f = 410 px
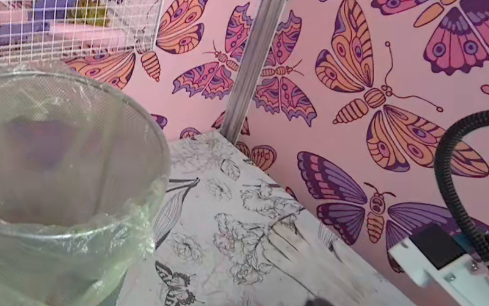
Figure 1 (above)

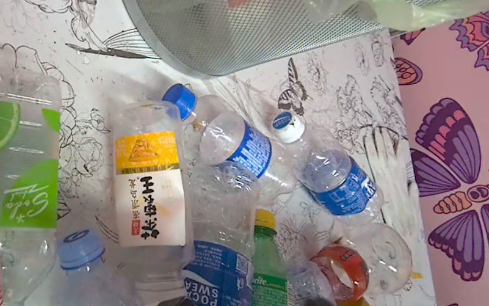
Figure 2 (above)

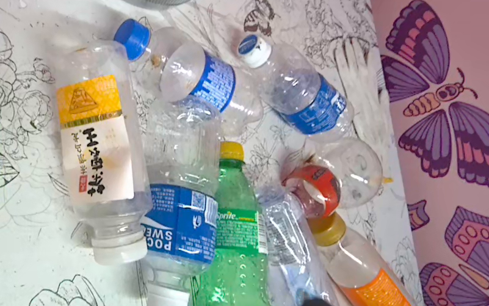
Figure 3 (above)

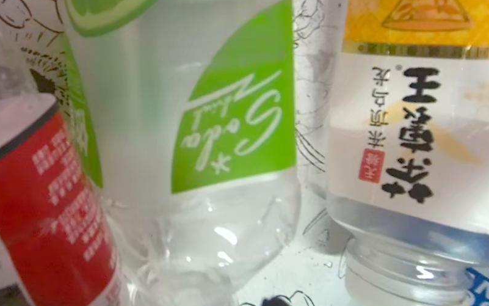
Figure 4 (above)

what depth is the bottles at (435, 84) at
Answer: Approximately 17.1 centimeters
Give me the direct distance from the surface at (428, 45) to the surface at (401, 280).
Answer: Approximately 8.2 centimeters
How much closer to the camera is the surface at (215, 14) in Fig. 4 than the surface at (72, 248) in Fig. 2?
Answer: 17.8 centimeters
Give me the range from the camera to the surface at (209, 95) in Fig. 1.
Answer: Approximately 97.3 centimeters
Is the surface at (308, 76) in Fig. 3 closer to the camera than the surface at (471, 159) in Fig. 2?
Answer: Yes
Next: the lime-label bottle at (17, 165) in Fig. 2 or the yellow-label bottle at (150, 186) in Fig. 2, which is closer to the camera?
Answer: The lime-label bottle
